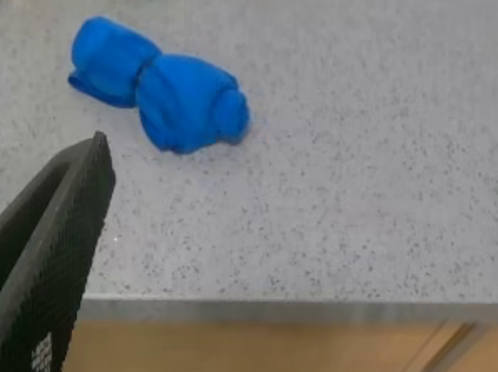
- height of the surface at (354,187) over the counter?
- 0.000 meters.
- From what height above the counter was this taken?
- 0.360 meters.
